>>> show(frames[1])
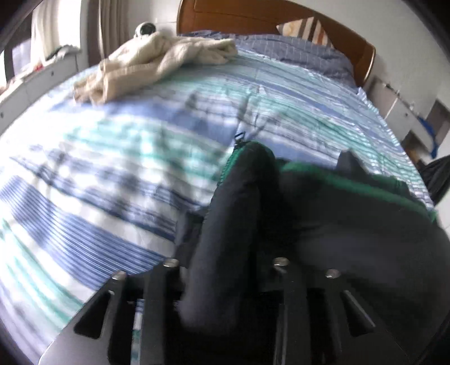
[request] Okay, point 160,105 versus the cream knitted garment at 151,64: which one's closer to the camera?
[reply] That's point 160,105.
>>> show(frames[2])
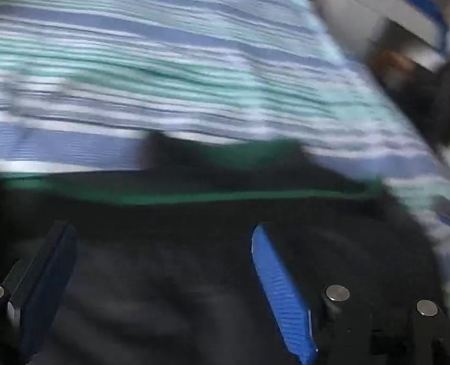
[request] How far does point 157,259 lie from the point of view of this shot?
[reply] Depth: 224 mm.
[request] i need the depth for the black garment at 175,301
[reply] It's about 208 mm away.
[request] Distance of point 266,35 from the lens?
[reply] About 723 mm.
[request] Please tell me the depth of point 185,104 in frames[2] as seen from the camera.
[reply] Somewhere near 420 mm.
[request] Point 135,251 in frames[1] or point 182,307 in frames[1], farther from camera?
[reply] Point 135,251 in frames[1] is further away.
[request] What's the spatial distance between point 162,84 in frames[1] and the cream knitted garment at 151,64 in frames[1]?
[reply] It's about 56 mm.
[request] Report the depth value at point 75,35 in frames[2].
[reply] The camera is 424 mm from point 75,35 in frames[2].
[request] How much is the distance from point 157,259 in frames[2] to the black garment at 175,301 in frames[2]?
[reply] Just about 34 mm.
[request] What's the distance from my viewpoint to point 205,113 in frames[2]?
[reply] Estimated at 421 mm.
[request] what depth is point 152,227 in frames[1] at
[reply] That's 125 mm.
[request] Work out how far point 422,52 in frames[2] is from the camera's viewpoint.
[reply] It's about 1985 mm away.
